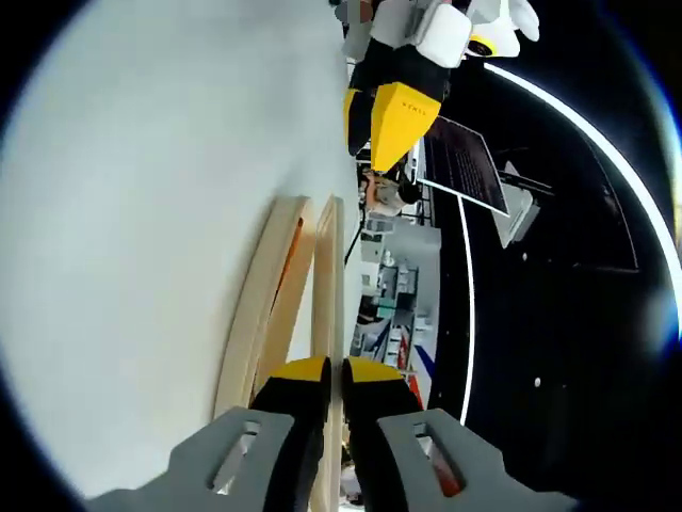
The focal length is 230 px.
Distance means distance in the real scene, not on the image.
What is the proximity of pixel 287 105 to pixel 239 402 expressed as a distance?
20.7cm

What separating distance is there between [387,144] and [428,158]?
40.8 cm

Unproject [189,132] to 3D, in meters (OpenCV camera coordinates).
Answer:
(-0.065, -0.054, 0.071)

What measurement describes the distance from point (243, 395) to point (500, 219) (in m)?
3.552

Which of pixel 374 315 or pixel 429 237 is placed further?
pixel 429 237

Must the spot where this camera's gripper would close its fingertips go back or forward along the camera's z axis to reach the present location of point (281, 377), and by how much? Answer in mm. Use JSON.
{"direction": "back", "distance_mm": 46}

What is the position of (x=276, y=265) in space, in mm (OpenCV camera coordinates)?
(-37, 5, 132)

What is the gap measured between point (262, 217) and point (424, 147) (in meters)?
0.444

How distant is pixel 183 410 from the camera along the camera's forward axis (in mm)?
78

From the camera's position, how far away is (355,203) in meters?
0.508

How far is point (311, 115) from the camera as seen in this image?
0.628 feet

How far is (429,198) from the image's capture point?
5.515 meters

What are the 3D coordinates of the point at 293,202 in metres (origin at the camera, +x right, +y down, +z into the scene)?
(-0.031, -0.037, 0.151)

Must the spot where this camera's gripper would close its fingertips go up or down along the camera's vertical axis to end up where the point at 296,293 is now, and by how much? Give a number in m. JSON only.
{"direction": "up", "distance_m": 0.026}

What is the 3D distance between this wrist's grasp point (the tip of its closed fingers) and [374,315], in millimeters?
3783

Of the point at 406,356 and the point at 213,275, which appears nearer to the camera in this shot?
the point at 213,275

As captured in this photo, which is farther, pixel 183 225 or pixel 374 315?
pixel 374 315

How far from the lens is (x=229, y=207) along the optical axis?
0.112m

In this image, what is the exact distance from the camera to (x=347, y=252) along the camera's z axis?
478mm

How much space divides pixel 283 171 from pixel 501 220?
3.445m

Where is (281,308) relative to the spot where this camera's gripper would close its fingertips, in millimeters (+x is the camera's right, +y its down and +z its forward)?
(-54, -15, 38)

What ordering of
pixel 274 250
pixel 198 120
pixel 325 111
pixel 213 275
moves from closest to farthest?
pixel 198 120
pixel 213 275
pixel 274 250
pixel 325 111

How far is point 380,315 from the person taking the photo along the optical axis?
364.3 centimetres

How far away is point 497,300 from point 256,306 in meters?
3.821

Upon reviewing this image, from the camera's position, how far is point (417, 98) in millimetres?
75

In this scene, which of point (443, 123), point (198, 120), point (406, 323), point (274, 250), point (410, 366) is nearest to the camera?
point (198, 120)

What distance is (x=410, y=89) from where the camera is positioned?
0.237 feet
